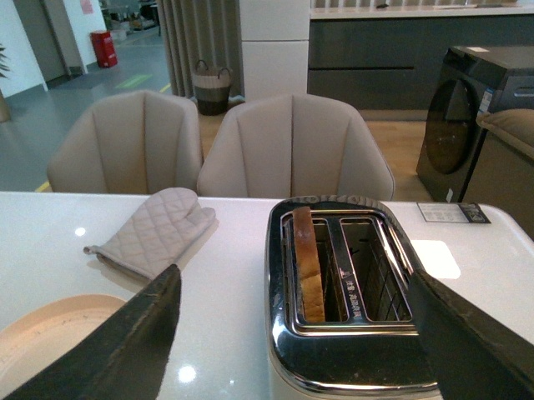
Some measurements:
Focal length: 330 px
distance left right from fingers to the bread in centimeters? 2.9 cm right
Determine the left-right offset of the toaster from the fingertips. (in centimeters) 5.2 cm right
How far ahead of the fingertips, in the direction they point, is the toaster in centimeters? approx. 8.6 cm
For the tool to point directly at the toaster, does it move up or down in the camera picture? down
